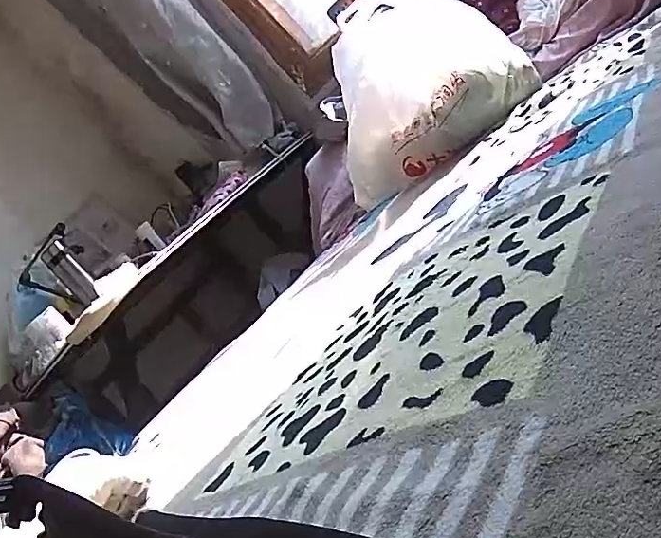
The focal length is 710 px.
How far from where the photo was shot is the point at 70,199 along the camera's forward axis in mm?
2211

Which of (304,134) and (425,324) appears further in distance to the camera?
(304,134)

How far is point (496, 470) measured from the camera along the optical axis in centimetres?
25.3

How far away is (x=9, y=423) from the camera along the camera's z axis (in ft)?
4.71

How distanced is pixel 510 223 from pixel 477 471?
0.980 ft

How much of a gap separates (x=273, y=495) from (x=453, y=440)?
135mm

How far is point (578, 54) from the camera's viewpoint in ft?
3.54

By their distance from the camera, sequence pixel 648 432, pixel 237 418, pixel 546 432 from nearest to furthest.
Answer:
pixel 648 432
pixel 546 432
pixel 237 418

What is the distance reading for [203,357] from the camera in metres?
2.23

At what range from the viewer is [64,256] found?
1.79 meters

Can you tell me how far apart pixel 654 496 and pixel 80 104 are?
2502mm

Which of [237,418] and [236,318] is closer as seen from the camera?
[237,418]

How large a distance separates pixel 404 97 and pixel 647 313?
2.962 feet

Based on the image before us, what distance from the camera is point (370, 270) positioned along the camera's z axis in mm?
780

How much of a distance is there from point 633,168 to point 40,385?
1568 mm

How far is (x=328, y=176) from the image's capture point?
1.50 metres

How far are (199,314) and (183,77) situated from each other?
0.80m

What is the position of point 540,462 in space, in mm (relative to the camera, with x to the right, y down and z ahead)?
(75, 67, 236)

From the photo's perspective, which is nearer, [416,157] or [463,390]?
[463,390]

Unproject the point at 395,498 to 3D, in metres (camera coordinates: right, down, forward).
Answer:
(0.028, 0.095, 0.284)

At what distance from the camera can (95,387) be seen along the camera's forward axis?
1.59 metres

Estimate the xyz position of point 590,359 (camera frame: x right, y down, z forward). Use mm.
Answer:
(108, 34, 277)

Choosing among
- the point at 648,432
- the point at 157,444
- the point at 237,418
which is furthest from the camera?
the point at 157,444
